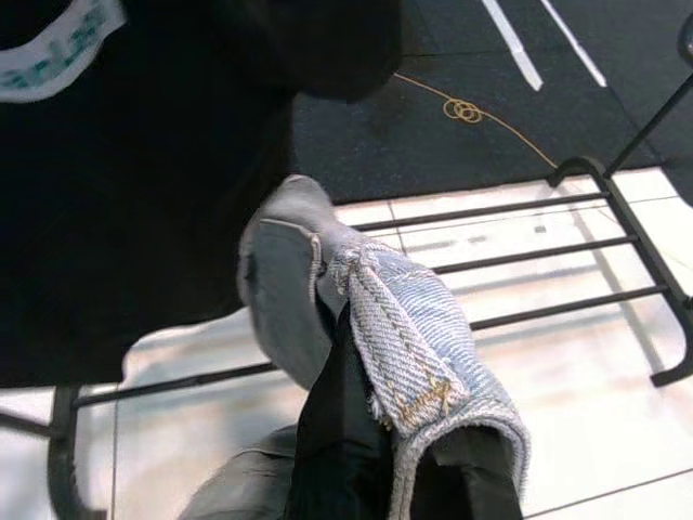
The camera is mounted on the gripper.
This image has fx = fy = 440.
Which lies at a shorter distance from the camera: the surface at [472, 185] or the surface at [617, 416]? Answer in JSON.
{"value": "surface at [617, 416]"}
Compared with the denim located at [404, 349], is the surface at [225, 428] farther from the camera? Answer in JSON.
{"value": true}
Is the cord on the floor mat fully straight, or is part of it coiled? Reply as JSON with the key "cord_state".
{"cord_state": "partly coiled"}
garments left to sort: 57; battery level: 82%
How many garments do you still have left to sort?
I have 57 garments left to sort.
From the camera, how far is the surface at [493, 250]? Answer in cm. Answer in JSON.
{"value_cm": 95.3}
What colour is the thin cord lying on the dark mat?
The thin cord is yellow-orange.
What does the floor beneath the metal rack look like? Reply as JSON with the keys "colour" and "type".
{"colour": "white", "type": "tiles"}
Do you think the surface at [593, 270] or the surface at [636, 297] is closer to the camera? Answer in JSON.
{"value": "surface at [636, 297]"}
